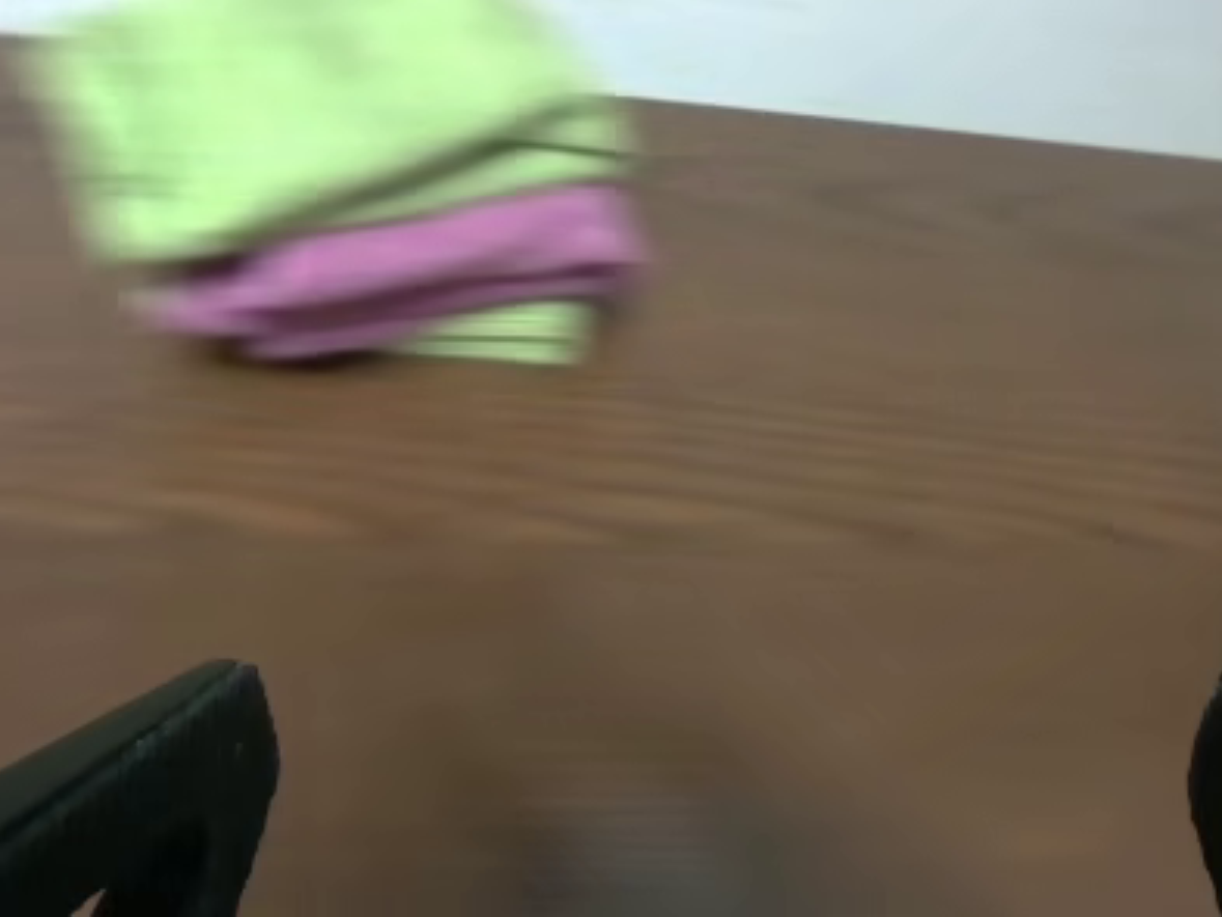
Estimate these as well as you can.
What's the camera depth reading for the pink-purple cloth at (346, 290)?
Approx. 12.4 inches

